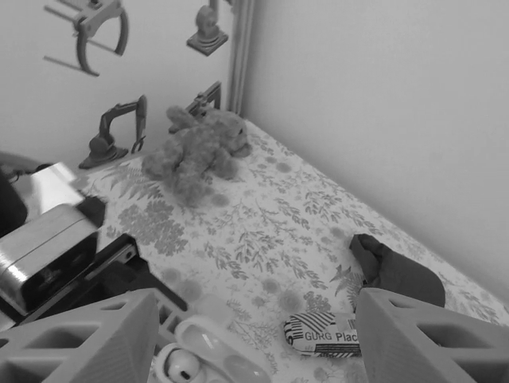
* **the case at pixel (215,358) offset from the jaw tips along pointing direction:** 1.8 in
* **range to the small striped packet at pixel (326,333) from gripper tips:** 16.8 in
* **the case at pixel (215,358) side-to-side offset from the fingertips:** left: 0.9 in
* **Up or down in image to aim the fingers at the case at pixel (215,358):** down
